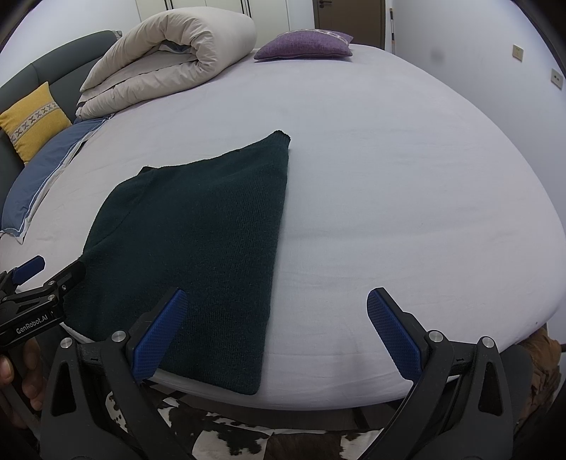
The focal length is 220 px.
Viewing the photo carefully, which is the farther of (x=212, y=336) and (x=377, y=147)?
(x=377, y=147)

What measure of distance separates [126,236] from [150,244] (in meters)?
0.043

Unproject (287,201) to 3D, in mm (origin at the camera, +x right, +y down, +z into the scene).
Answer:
(12, -27, 239)

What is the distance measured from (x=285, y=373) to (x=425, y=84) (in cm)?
78.8

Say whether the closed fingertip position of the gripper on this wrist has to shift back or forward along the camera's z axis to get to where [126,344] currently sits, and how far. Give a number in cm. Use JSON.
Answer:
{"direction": "back", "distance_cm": 7.0}

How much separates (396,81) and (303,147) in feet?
1.522

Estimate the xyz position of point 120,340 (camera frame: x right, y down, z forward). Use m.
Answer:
(-0.060, 0.044, 0.060)

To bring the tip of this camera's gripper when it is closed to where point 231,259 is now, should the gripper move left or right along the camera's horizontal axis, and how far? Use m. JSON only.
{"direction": "left", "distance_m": 0.036}

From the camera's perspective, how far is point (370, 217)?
215 millimetres

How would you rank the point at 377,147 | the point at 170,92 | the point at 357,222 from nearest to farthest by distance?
the point at 357,222 → the point at 377,147 → the point at 170,92

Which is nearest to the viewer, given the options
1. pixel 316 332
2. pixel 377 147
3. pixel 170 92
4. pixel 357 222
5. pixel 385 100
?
pixel 316 332

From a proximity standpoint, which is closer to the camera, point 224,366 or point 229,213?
point 224,366

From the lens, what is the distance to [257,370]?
0.417 feet

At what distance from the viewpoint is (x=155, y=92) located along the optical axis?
59.8cm

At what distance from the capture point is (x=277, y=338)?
0.157m

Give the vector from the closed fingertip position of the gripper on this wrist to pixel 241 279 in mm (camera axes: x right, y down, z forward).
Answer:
(-26, 3, 29)

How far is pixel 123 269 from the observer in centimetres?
16.9

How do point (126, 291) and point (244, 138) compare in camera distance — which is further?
point (244, 138)

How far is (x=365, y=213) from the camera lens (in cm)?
21.8

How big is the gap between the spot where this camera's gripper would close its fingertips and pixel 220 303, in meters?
0.048

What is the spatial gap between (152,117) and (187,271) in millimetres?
552

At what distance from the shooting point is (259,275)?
16.4 centimetres

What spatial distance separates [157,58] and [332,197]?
89.8 cm

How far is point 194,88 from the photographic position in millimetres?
594

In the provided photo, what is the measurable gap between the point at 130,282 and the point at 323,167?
0.830 feet

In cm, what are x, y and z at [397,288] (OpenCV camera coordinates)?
(10.9, 5.5, 16.7)

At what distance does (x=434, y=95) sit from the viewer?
396 mm
